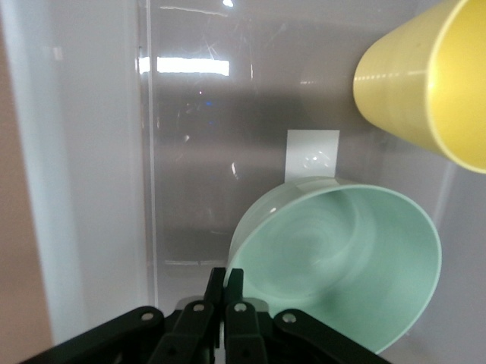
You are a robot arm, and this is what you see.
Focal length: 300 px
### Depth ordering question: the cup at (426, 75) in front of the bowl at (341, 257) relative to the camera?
Yes

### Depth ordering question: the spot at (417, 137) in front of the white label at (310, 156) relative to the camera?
Yes

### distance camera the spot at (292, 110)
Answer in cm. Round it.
19 cm

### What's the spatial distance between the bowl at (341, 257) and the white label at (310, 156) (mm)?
76 mm

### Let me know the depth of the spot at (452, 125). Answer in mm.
164 mm

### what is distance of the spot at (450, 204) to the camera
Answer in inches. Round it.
9 in

